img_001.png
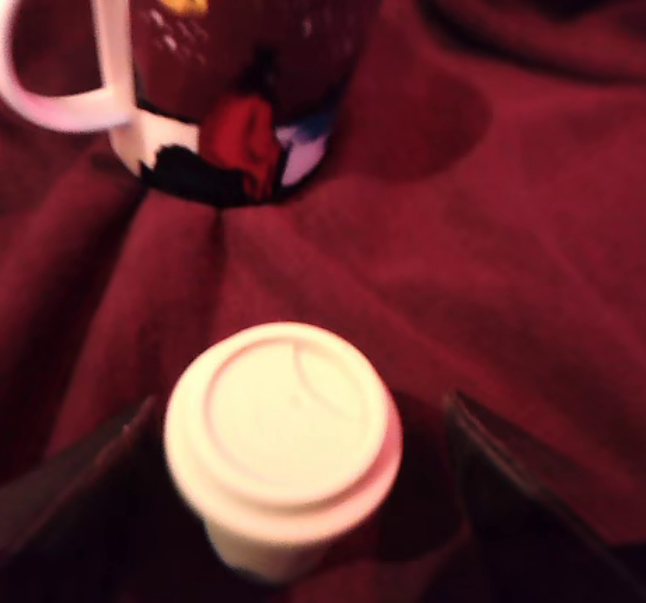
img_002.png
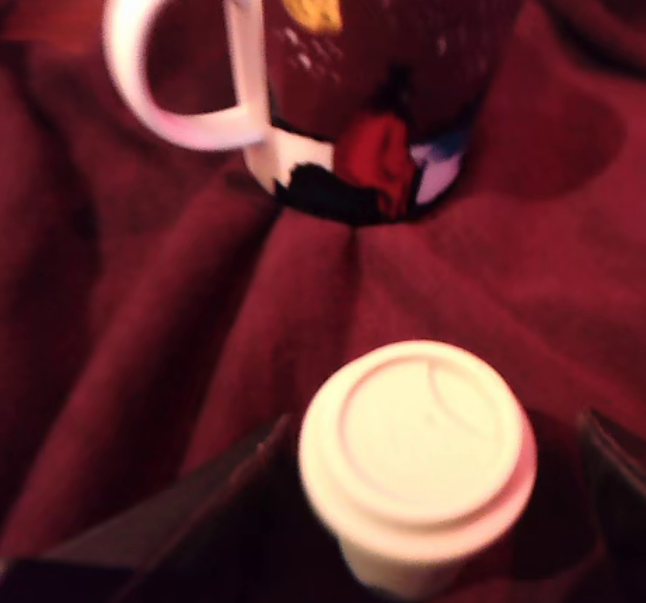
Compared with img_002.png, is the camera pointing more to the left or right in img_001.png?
right

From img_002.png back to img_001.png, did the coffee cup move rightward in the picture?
no

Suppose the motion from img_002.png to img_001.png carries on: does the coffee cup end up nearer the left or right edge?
left

